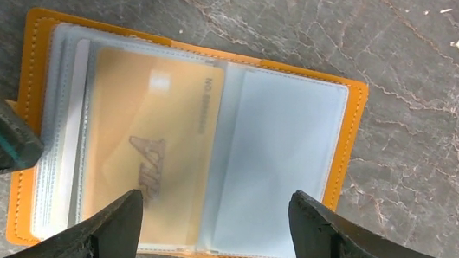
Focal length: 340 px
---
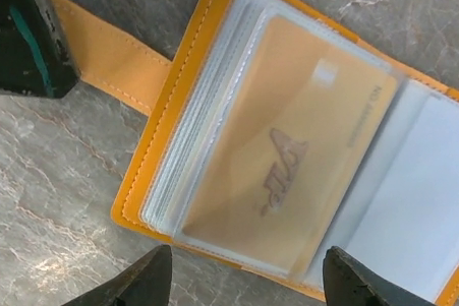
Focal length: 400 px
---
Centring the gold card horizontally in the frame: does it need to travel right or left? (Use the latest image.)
left
